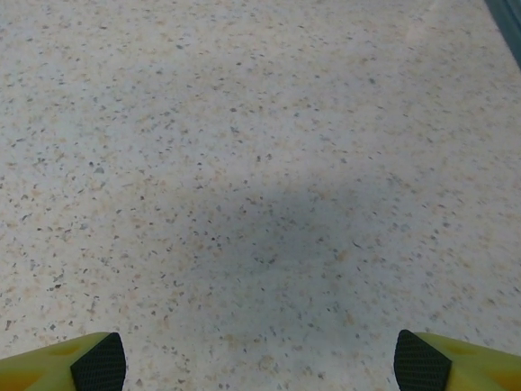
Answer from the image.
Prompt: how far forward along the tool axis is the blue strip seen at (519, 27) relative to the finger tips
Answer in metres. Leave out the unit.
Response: 0.242

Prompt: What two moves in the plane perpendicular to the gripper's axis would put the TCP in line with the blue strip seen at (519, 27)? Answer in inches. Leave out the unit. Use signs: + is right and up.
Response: +8.0, +3.4

